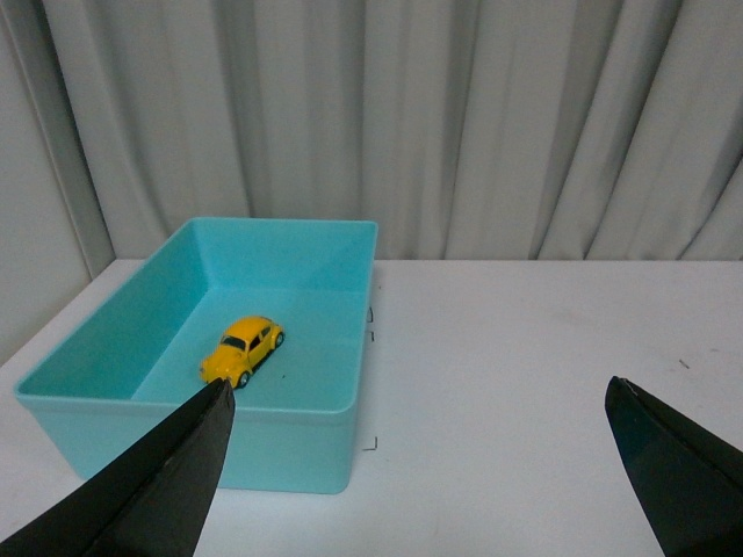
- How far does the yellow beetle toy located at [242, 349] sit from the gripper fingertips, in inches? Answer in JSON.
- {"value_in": 14.2}
